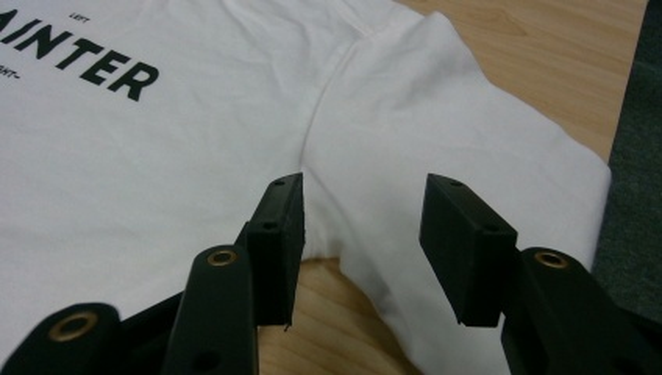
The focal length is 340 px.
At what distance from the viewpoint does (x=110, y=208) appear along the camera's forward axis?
0.142m

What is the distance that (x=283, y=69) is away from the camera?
0.188m

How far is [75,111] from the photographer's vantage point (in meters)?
0.167

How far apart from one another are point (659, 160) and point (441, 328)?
1332mm

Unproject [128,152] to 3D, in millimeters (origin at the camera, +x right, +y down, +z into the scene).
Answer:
(-94, -16, 157)

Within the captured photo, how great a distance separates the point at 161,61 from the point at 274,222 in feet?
0.518

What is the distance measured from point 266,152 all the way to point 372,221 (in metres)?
0.059

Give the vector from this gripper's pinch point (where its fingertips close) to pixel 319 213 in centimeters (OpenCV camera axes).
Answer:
(-1.4, 0.5, 3.4)

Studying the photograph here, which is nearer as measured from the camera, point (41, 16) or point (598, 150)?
point (598, 150)

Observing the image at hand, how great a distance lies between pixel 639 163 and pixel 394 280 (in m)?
1.283

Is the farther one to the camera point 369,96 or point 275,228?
point 369,96

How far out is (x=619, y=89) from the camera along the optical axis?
192 millimetres

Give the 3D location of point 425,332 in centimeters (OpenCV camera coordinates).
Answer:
(3.5, 5.3, 12.3)

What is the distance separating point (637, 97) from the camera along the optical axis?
1.168 meters

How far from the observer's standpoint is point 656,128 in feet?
3.601

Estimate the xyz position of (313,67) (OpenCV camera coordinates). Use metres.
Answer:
(-0.010, -0.067, 0.191)

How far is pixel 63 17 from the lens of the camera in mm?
200

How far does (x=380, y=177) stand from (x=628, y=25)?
8.34 inches

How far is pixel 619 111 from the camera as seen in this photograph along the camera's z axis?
0.183 meters

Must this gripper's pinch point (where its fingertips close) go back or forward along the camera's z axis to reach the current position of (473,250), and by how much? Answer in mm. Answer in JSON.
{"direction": "back", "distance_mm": 43}

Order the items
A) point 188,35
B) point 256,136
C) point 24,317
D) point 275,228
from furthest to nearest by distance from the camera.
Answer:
1. point 188,35
2. point 256,136
3. point 24,317
4. point 275,228

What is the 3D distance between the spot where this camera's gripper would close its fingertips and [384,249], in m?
0.035

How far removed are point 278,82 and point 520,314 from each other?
15.8 centimetres

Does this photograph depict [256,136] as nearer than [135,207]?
No

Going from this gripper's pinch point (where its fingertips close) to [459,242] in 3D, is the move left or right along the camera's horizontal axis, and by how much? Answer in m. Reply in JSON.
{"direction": "right", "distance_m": 0.020}

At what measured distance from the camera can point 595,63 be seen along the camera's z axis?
20.3 cm

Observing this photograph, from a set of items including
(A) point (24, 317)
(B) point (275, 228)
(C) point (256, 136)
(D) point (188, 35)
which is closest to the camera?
(B) point (275, 228)
